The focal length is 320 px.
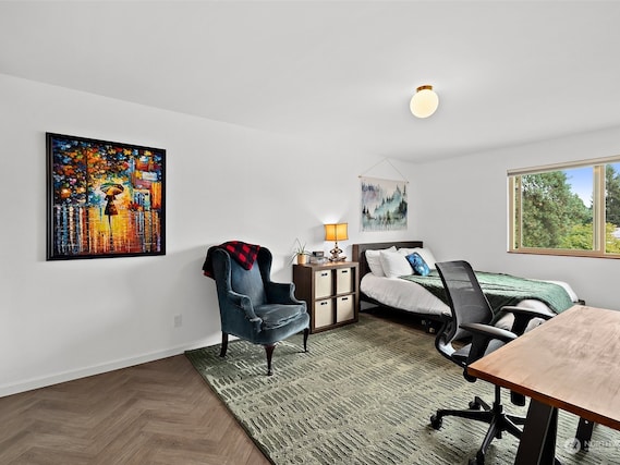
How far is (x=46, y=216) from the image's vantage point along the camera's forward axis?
2.47 m

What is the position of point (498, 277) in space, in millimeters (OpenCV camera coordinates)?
(2414, 575, 4275)

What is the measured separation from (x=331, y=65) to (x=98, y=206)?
221 centimetres

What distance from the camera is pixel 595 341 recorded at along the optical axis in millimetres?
1611

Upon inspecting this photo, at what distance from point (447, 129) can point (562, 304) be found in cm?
217

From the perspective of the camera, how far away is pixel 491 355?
54.9 inches

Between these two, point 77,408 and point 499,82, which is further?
point 499,82

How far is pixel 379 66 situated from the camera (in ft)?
7.63

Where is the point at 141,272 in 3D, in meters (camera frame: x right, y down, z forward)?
(-1.58, 0.38, 2.95)

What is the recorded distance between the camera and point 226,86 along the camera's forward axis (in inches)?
103

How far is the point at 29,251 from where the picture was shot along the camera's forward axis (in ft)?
7.98

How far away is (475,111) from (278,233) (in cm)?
244

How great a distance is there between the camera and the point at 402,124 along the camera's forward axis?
11.9 feet

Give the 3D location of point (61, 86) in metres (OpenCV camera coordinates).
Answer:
(-2.03, -1.19, 2.55)

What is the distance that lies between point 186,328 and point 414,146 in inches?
147

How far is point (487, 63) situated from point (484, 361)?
6.65ft

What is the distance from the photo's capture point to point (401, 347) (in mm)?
3404

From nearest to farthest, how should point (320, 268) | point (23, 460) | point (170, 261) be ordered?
point (23, 460) < point (170, 261) < point (320, 268)

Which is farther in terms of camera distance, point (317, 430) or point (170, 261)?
point (170, 261)

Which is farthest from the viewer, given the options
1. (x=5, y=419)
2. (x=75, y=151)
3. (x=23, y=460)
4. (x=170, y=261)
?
(x=170, y=261)

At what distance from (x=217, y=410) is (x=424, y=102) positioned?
2744mm

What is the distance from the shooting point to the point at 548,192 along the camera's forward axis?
451 centimetres

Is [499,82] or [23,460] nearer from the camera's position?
[23,460]
